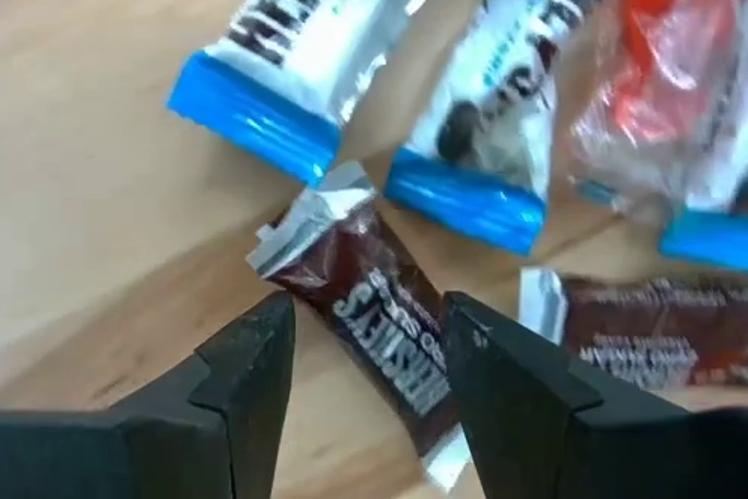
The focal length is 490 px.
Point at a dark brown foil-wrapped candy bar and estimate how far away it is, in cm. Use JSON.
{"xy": [703, 330], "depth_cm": 11.8}
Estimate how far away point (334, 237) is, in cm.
10.1
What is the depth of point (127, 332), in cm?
11.6
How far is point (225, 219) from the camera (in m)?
0.11
